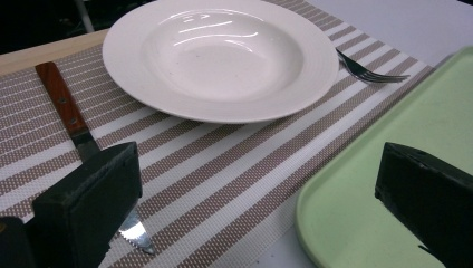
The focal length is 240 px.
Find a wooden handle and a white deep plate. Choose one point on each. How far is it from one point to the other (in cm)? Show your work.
Wooden handle: at (46, 69), depth ≈ 21.4 cm
White deep plate: at (221, 60), depth ≈ 25.1 cm
Offset across the image ≈ 15.5 cm
Depth offset = 25.1 - 21.4 = 3.7 cm
Distance = √(offset across the image² + depth offset²) = √(15.5² + 3.7²) = 15.9 cm
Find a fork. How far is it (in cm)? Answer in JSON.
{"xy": [357, 69], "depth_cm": 27.4}
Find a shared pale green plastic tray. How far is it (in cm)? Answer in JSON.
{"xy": [354, 236], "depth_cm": 15.2}
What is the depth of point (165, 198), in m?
0.16
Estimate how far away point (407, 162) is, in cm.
7.4
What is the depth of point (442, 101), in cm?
24.8
